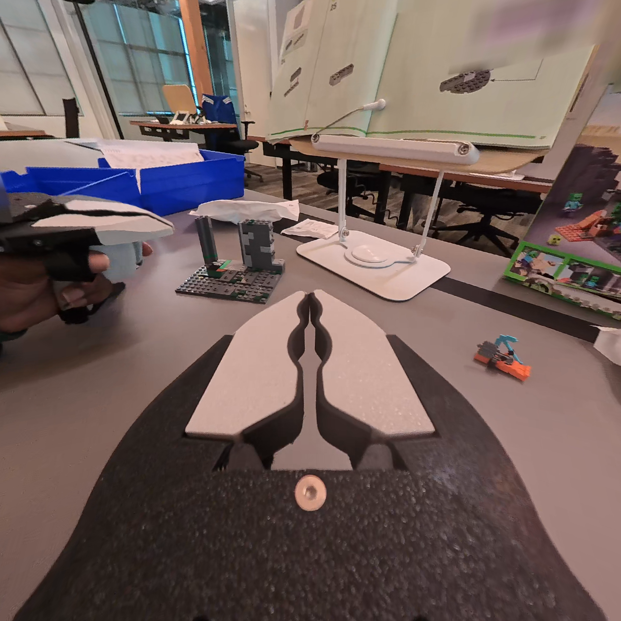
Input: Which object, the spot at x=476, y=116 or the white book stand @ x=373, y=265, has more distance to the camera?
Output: The white book stand @ x=373, y=265
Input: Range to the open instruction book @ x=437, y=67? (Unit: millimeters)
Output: 288 millimetres
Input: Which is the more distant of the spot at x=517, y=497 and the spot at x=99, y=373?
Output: The spot at x=99, y=373
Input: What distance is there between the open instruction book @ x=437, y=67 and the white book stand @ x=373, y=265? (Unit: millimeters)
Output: 237 millimetres
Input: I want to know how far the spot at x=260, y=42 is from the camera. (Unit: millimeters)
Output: 4378 millimetres
